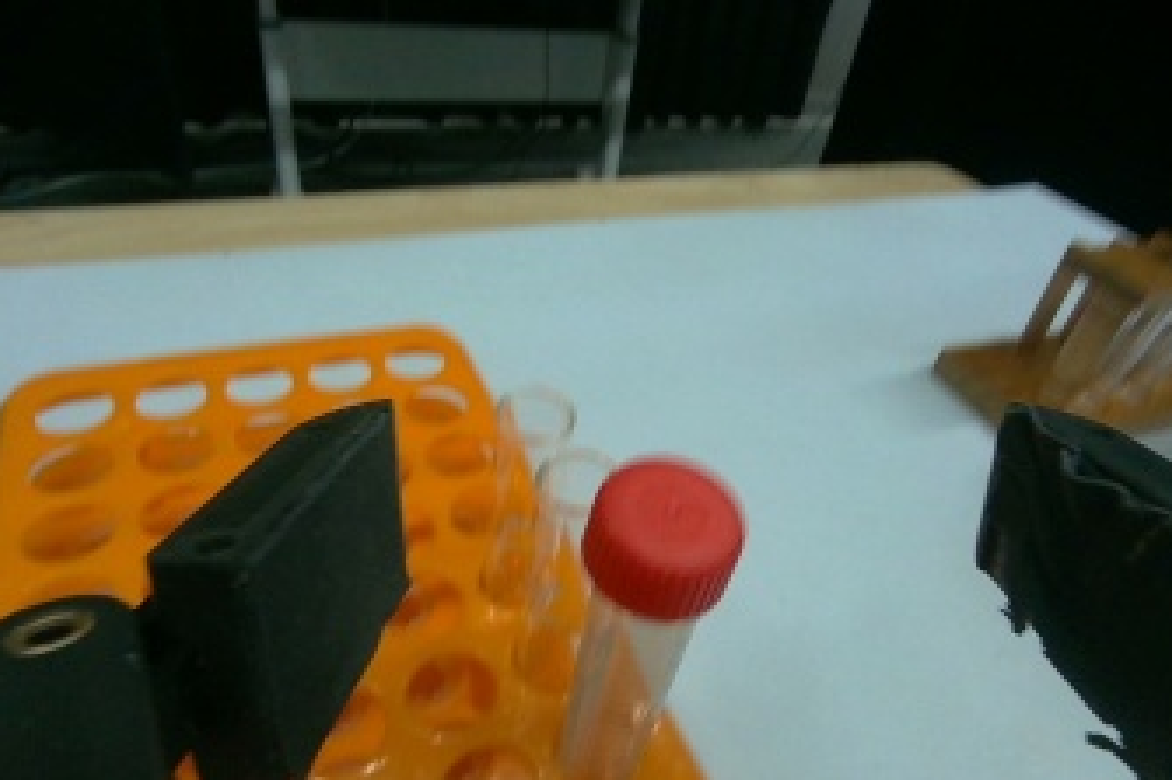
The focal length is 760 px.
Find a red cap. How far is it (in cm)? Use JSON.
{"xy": [666, 533], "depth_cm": 9.5}
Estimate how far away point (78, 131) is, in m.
1.512
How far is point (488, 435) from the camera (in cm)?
21.7
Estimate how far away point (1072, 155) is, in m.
1.094
